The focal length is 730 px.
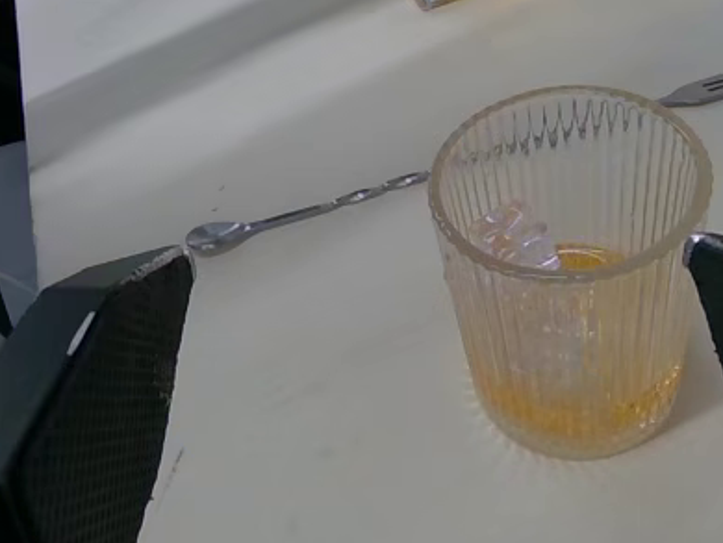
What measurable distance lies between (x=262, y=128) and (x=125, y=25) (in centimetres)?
16.7

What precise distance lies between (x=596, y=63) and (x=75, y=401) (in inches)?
12.83

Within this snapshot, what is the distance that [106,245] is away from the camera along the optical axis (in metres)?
0.334

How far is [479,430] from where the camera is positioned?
242mm

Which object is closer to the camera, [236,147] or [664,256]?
[664,256]

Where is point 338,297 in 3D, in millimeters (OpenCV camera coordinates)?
(-9, 10, 287)

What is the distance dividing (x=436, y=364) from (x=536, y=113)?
9.9 centimetres

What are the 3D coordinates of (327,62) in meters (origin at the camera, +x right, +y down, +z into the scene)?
(-0.018, -0.114, 0.390)

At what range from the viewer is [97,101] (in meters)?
0.413

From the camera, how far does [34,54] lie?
461mm

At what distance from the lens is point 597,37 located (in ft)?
1.160

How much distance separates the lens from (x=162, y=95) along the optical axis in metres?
0.403

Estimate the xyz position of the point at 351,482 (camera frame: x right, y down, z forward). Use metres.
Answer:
(-0.003, 0.068, 0.240)

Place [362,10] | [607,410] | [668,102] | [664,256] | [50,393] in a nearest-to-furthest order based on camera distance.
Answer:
[50,393]
[664,256]
[607,410]
[668,102]
[362,10]

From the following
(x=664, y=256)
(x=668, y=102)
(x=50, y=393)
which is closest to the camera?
(x=50, y=393)

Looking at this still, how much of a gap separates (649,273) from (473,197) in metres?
0.058

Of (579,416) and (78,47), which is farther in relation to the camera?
(78,47)

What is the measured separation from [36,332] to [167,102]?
0.349m

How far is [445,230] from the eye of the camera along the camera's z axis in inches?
6.99

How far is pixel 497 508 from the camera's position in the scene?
22.6cm

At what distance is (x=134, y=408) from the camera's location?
0.263ft

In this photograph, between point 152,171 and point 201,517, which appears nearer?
point 201,517

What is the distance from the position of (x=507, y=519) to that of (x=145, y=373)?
0.167 metres
